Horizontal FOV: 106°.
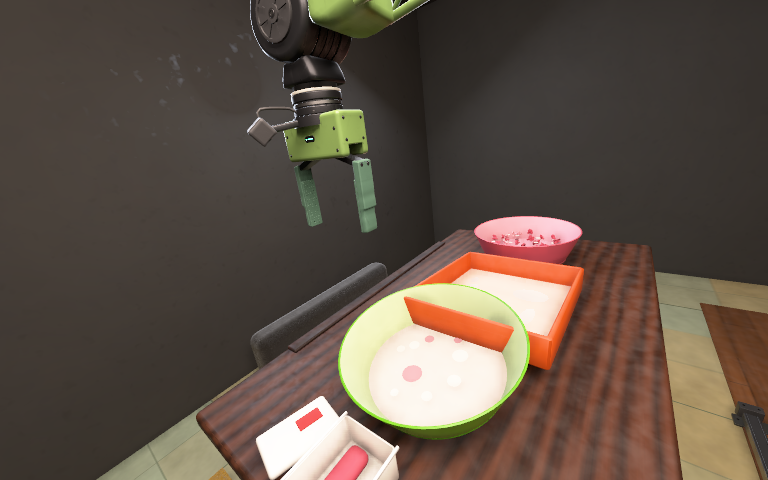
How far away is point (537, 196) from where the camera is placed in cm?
283.8

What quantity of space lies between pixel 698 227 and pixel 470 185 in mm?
1825

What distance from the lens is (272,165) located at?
1918 millimetres

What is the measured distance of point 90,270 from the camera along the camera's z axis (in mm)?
1298

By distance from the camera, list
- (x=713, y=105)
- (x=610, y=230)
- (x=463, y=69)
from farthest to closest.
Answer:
(x=463, y=69), (x=610, y=230), (x=713, y=105)

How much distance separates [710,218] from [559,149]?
1.16 meters

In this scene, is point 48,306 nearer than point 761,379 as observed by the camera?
Yes

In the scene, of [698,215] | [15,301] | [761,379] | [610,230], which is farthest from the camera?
[610,230]

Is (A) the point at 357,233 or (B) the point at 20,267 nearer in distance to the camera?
(B) the point at 20,267

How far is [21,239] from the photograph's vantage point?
1138mm

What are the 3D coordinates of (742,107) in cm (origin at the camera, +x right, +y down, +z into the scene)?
(234.9, -86.8, 190.7)

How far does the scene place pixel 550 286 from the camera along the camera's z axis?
1140 millimetres

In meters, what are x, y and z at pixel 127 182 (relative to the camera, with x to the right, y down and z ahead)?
(-1.202, -0.270, 1.364)

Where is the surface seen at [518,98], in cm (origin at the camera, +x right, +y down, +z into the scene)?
(123.2, -129.6, 266.6)

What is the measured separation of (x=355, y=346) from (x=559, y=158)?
2.65m

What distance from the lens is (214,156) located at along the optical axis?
1642 millimetres

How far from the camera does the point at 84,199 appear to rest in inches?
49.63

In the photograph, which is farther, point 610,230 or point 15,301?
point 610,230

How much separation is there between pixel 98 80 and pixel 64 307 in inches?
38.87

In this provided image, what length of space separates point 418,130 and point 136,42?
242.3 cm

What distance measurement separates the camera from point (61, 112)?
3.886 ft

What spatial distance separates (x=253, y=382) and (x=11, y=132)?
132.3 centimetres

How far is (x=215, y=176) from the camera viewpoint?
1.66m
